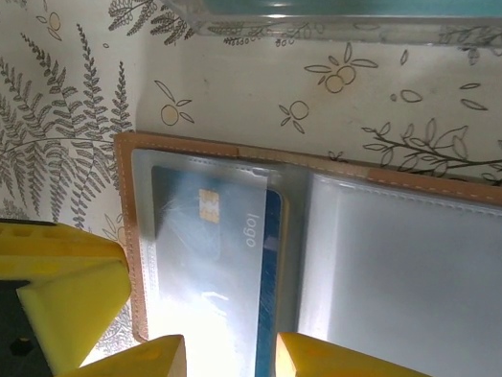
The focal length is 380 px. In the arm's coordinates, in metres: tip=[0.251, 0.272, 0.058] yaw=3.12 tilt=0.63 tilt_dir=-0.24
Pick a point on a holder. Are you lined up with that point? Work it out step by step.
Holder: pixel (329, 4)
Spot straight below the gripper: (294, 290)
Offset right in the picture ≈ 0.006 m
Offset up in the picture ≈ 0.082 m
Picture right, in the arm's axes = (cos(yaw), sin(yaw)) = (cos(3.12), sin(3.12)) = (-1.000, 0.022)
Picture up, in the arm's axes = (-sin(yaw), cos(yaw)) = (-0.022, -1.000)
Move = offset right · picture right + offset up · picture up = 0.006 · (-1.000, 0.022) + 0.082 · (-0.022, -1.000) = (-0.008, -0.082) m
Target = tip + move = (0.251, 0.272) + (-0.008, -0.082) = (0.243, 0.190) m
Length of the move = √((-0.008)² + (-0.082)²) = 0.082 m
Lined up (within 0.02 m)? 0.082 ≥ 0.02, so no
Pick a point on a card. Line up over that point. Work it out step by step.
Card: pixel (214, 267)
Spot straight below the gripper: (294, 290)
Offset right in the picture ≈ -0.030 m
Offset up in the picture ≈ 0.001 m
Picture right, in the arm's axes = (cos(yaw), sin(yaw)) = (cos(3.12), sin(3.12)) = (-1.000, 0.022)
Picture up, in the arm's axes = (-sin(yaw), cos(yaw)) = (-0.022, -1.000)
Move = offset right · picture right + offset up · picture up = -0.030 · (-1.000, 0.022) + 0.001 · (-0.022, -1.000) = (0.030, -0.002) m
Target = tip + move = (0.251, 0.272) + (0.030, -0.002) = (0.281, 0.270) m
Length of the move = √(0.030² + (-0.002)²) = 0.030 m
Lined up before moving (within 0.02 m)? 0.030 ≥ 0.02, so no
